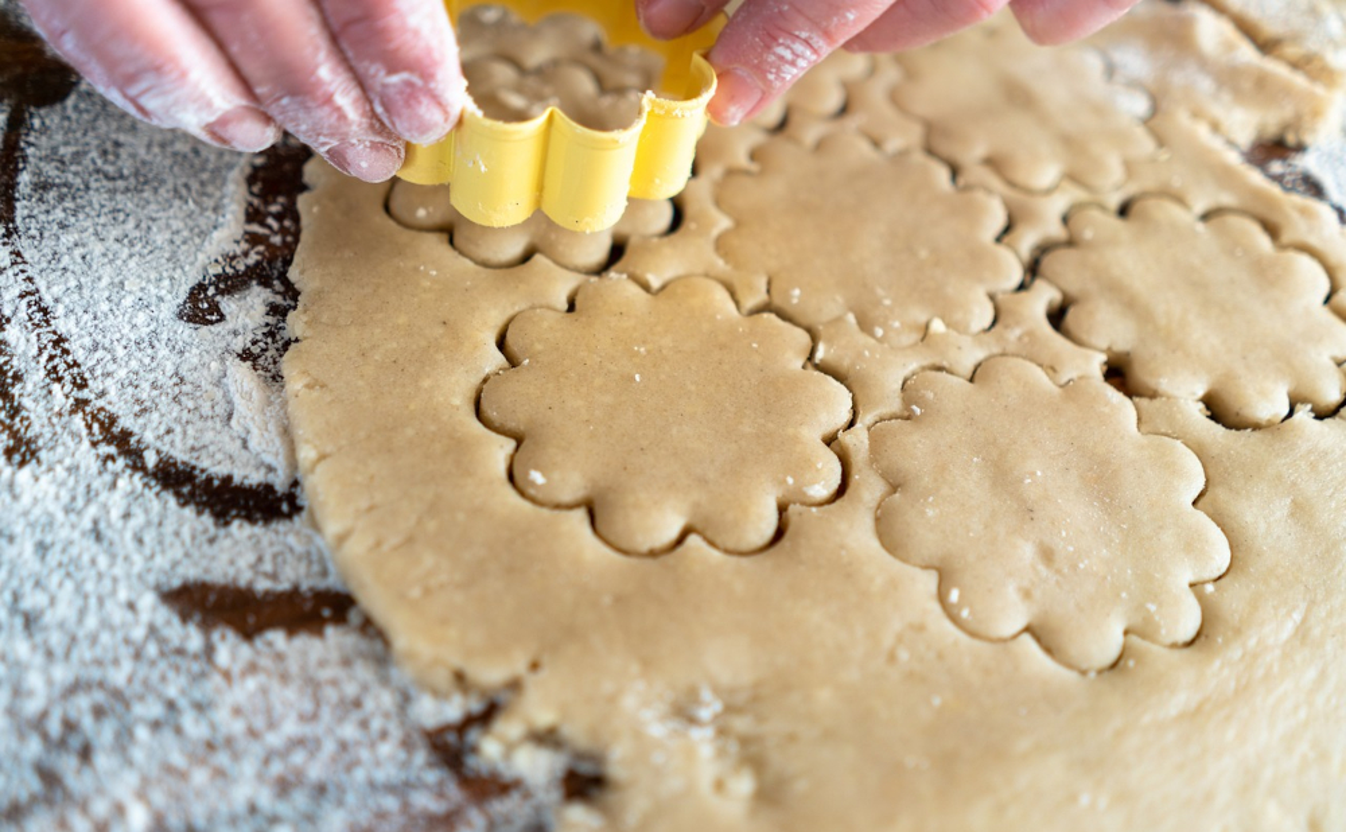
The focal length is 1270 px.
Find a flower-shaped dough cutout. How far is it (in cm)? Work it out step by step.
Position in the image: (666, 415)
Opposite edges: (491, 380), (839, 461)
Apparent size = sqrt((839 - 491)^2 + (461 - 380)^2) = 357 px
Real size: about 6.0 cm
Distance from the camera = focal length * real size / apparent size = 1270 * 6.0 / 357 = 21.3 cm
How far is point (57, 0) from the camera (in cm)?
18.0
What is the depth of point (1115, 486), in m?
0.217
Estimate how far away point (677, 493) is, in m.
0.205
